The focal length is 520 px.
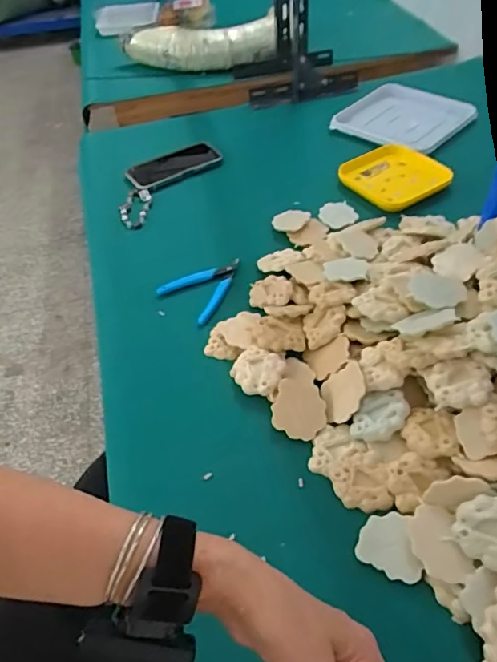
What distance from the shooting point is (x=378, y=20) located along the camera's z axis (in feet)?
4.72

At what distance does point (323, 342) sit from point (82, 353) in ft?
3.96

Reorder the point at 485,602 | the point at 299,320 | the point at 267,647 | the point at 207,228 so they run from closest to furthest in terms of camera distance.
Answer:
the point at 267,647, the point at 485,602, the point at 299,320, the point at 207,228

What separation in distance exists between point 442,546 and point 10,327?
1.63m

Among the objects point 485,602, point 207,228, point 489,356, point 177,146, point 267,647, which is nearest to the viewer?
point 267,647

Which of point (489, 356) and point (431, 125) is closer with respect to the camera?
point (489, 356)

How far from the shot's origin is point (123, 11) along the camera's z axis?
4.807 feet

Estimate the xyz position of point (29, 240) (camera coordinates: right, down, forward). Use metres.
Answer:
(-0.865, -0.359, 2.060)

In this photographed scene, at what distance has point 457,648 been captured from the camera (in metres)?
0.41

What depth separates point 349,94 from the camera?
1.07 m

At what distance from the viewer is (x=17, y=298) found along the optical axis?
1813 mm

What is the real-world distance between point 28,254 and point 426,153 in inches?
62.96

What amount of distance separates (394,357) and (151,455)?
27.7 cm

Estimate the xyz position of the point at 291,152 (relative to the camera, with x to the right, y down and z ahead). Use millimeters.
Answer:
(77, -321, 938)

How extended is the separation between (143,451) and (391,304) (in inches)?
12.47

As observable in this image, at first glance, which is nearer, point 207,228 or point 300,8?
point 207,228

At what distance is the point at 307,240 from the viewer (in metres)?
0.76

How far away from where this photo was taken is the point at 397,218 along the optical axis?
30.80 inches

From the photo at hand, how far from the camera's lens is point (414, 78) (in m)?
1.13

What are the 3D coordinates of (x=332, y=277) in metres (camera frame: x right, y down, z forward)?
(0.106, -0.067, 0.658)

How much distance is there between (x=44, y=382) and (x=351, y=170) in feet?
3.65

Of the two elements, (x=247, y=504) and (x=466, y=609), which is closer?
(x=466, y=609)

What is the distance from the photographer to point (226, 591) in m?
0.30
